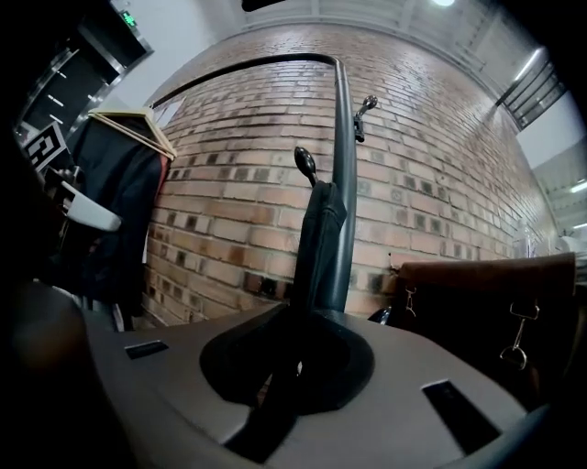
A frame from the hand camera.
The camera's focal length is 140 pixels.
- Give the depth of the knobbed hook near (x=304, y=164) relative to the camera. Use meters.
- Maybe 0.142 meters.
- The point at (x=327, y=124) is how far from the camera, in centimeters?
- Close to 41.5 centimeters.
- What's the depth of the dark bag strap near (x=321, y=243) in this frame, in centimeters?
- Its depth is about 9.9 centimeters.
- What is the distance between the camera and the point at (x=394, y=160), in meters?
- I'd say 0.369 meters.
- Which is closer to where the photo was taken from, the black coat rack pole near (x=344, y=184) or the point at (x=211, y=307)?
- The black coat rack pole near (x=344, y=184) is nearer the lens.
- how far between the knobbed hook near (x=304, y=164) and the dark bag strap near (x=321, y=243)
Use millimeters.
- They're about 93 millimeters apart.
